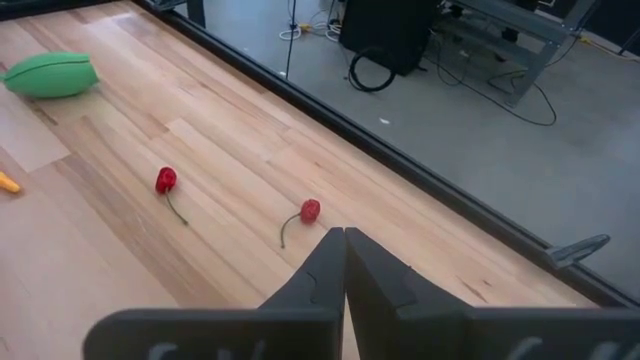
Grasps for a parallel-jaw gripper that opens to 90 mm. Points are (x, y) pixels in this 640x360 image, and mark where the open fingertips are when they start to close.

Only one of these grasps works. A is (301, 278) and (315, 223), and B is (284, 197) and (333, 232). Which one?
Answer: B

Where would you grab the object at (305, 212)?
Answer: [[290, 209], [327, 220]]

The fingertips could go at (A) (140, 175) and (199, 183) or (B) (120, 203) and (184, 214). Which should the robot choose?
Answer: A

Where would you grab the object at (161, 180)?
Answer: [[149, 180], [185, 187]]

